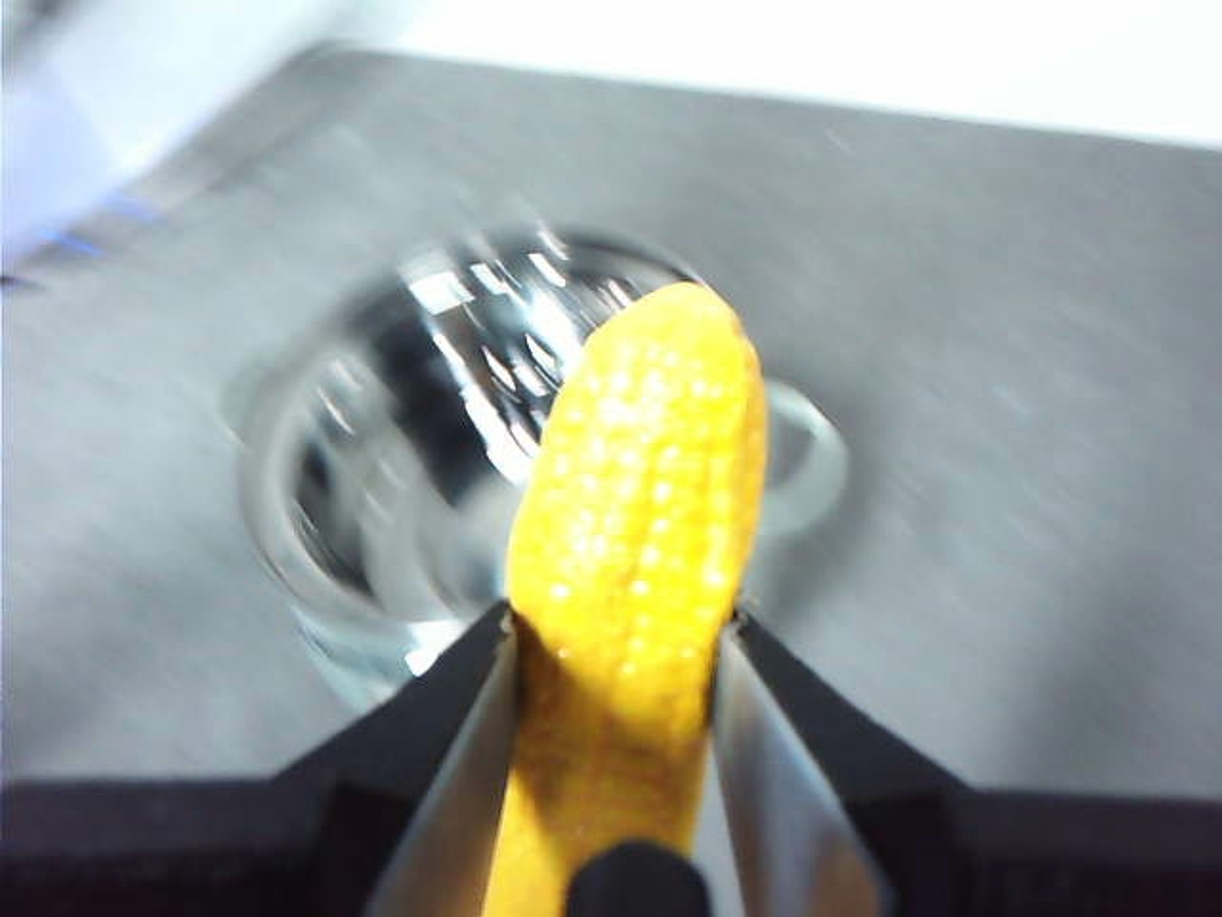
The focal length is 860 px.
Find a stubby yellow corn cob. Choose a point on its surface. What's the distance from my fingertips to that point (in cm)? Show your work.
Where the fingertips would meet: at (625, 622), depth ≈ 13.4 cm
Stubby yellow corn cob: at (634, 530), depth ≈ 11.3 cm
Forward = object depth − fingertip depth = 11.3 − 13.4 = -2.1 cm
Right of the fingertips ≈ 0.1 cm
Down from the fingertips ≈ -1.6 cm
Total distance = √(forward² + right² + down²) = √((-2.1)² + 0.1² + (-1.6)²) = 2.6 cm
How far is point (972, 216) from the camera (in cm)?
60.2
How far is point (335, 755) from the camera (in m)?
0.083
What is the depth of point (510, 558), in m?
0.124
